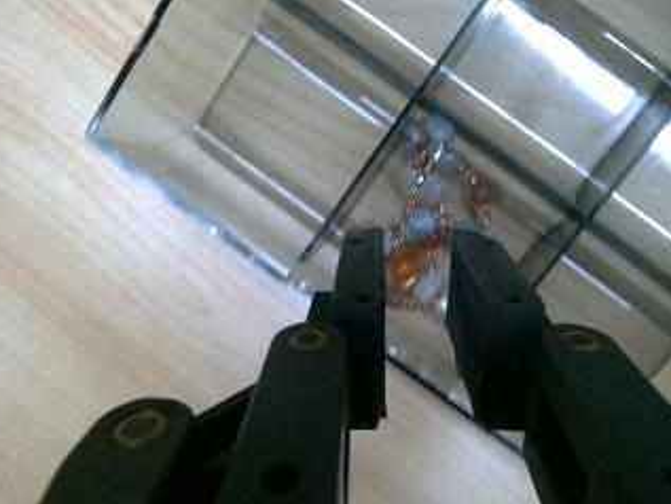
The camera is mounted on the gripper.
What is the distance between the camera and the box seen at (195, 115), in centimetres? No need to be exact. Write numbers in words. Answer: sixteen centimetres
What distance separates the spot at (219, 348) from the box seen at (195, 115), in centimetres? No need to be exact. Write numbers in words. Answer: eight centimetres
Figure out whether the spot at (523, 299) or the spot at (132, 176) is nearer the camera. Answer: the spot at (523, 299)
